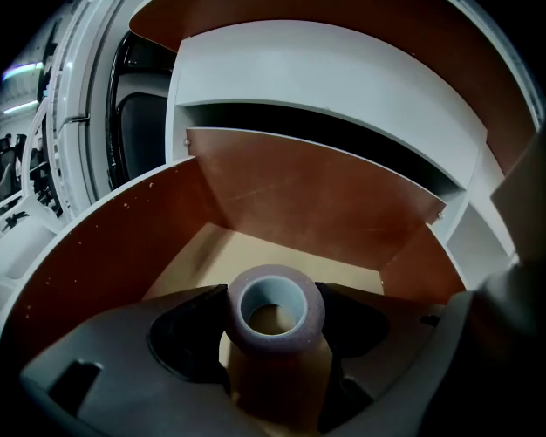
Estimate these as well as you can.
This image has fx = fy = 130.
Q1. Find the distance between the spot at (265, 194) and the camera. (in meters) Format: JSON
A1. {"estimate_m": 0.137}

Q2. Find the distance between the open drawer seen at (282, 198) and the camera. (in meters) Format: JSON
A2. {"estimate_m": 0.134}

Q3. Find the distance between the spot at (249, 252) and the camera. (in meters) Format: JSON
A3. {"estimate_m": 0.164}

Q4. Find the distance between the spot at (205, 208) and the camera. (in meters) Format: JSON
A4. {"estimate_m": 0.166}

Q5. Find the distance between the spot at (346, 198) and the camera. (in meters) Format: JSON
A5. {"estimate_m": 0.115}

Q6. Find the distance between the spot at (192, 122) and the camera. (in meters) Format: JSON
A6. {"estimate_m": 0.110}

